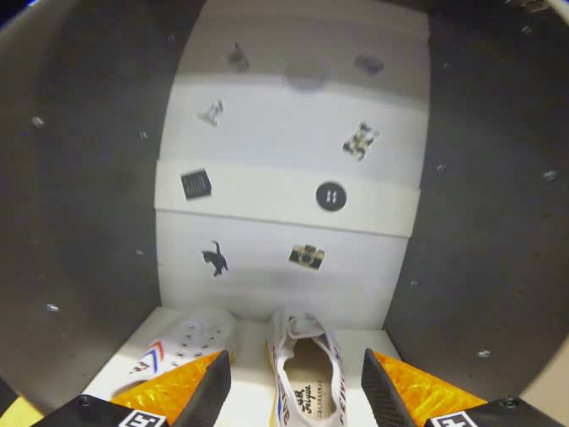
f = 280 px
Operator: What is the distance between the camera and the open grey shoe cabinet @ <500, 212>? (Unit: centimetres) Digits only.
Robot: 17.2
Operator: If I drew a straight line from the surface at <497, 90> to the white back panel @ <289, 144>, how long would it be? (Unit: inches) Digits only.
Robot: 9.7
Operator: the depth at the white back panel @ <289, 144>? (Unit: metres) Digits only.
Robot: 0.332
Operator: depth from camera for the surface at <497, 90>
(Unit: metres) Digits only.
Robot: 0.169
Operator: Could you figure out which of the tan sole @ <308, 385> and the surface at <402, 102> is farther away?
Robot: surface at <402, 102>
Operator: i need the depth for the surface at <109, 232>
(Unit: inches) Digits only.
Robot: 9.5
